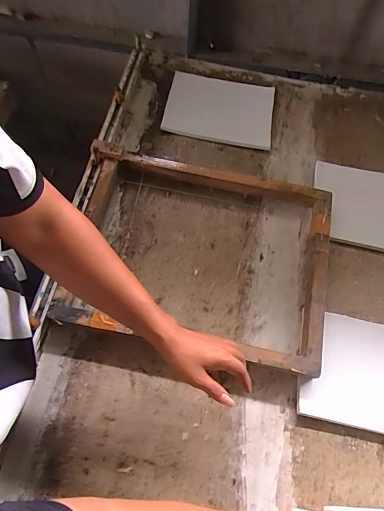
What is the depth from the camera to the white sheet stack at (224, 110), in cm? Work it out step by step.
Edge pixels: (166, 103), (271, 120)
Actual size across the line of sight ≈ 27.4 cm
Size in the image = √((271 − 166)² + (120 − 103)²) = 106 px
Focal length ≈ 370 px
Depth = focal length × actual size ÷ size in the image = 370 × 27.4 ÷ 106 = 95.6 cm
